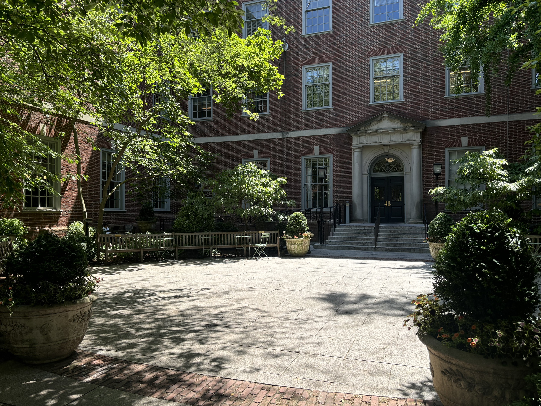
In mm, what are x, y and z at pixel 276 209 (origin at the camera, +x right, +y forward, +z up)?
(287, 18688, -355)

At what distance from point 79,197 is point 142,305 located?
348 inches

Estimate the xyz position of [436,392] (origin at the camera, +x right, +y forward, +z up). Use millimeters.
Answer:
(1380, 2979, -1572)

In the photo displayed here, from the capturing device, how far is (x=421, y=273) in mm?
9211

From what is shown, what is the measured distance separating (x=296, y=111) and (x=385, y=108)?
450 cm

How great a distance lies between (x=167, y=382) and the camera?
3.49 meters

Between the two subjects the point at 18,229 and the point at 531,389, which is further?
the point at 18,229

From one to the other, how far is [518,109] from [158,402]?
57.2 ft

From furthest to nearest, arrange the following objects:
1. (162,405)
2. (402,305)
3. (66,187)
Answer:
(66,187)
(402,305)
(162,405)

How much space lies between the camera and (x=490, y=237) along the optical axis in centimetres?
287

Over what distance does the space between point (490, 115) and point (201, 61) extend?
12466mm

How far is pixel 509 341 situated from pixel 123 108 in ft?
25.6

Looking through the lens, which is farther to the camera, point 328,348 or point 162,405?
point 328,348

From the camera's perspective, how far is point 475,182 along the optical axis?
12.1 meters

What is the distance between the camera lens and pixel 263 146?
1953 cm

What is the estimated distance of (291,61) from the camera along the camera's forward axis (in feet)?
62.7

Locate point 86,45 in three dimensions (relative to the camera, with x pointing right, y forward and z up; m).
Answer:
(-3.11, 6.07, 2.67)

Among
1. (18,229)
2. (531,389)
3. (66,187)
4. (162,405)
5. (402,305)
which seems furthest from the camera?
(66,187)

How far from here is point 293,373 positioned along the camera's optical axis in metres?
3.64

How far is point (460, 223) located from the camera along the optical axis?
124 inches

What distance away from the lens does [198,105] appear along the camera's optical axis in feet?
69.5

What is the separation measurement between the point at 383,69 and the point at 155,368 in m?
17.4

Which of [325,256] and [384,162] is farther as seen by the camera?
[384,162]
